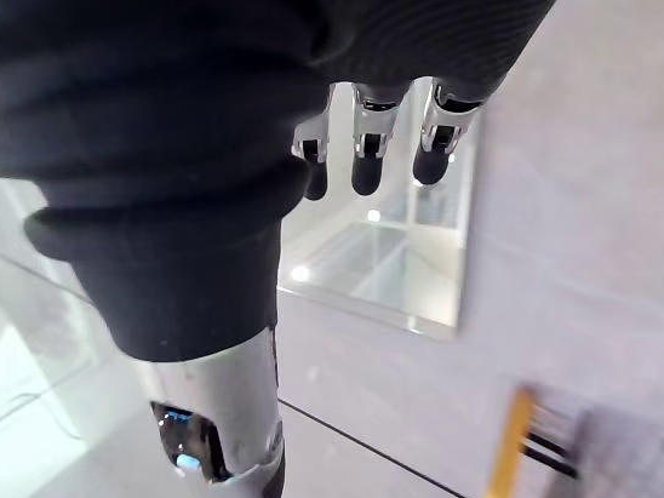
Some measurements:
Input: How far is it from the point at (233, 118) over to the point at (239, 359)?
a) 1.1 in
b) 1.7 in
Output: b
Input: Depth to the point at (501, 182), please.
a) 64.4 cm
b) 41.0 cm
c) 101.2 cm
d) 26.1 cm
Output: d
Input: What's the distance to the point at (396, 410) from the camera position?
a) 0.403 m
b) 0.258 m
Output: a
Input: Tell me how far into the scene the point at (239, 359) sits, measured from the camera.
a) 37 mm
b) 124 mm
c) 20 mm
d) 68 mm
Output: d
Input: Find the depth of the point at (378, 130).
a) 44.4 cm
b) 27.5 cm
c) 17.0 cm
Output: c
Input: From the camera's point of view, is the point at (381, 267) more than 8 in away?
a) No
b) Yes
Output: b
